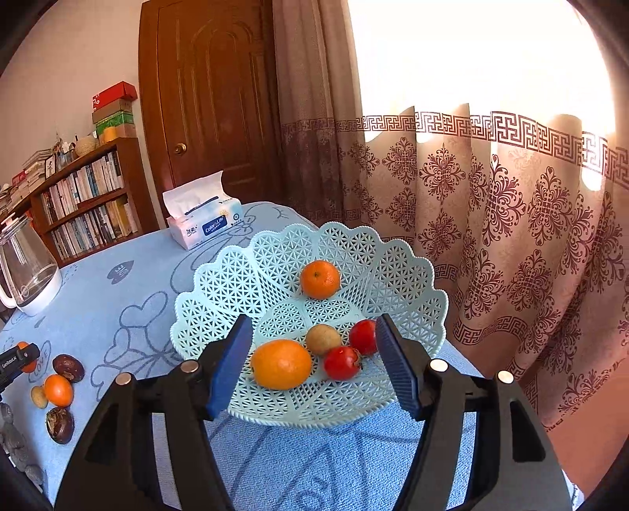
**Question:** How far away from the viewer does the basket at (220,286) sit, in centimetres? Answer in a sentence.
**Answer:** The basket at (220,286) is at a depth of 22.7 centimetres.

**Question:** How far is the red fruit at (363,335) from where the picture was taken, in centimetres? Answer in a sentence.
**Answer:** The red fruit at (363,335) lies at roughly 17.6 centimetres from the camera.

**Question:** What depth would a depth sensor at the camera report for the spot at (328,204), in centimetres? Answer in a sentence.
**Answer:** The depth at the spot at (328,204) is 105.5 centimetres.

